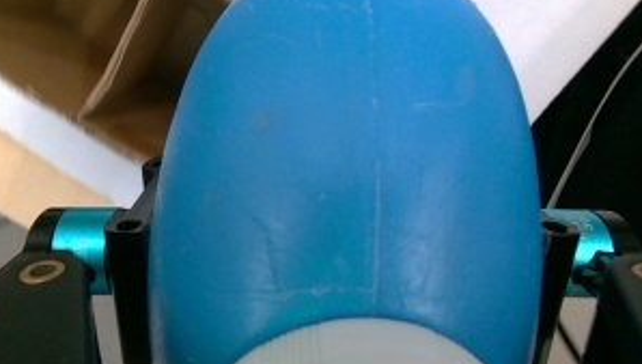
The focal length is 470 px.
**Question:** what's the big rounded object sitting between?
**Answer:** It's between the two black gripper jaws, one on each side.

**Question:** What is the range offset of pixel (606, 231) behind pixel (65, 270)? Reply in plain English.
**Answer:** The range offset of pixel (606, 231) beyond pixel (65, 270) is 2.5 centimeters.

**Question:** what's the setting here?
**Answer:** Cluttered, blurry area with brown and white surfaces

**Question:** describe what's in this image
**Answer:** A close-up of a scuffed blue plastic object with a whitish part at the bottom, between black gripper parts with teal metal fittings.

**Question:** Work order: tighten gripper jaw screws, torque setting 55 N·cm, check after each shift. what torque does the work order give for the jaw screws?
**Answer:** The work order gives 55 N·cm.

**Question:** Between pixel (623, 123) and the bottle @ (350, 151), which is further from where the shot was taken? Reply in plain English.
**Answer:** Between the bottle @ (350, 151) and pixel (623, 123), the object deeper in the scene is pixel (623, 123).

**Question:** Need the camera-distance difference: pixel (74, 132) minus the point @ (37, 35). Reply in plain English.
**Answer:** Depth-wise, pixel (74, 132) exceeds the point @ (37, 35) by 11.8 centimeters.

